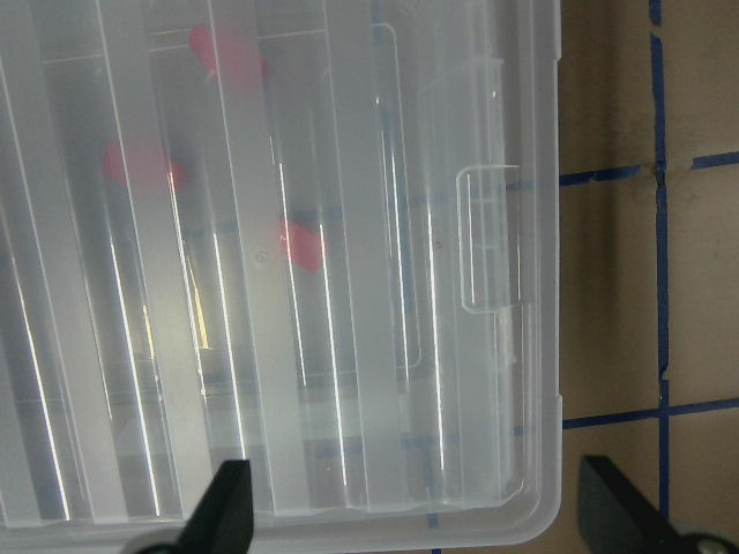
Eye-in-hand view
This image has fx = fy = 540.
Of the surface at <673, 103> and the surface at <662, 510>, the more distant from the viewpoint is the surface at <662, 510>.
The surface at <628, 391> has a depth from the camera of 21 inches.
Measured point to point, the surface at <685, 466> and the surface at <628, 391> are 4 inches apart.
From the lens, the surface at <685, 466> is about 22 inches away.
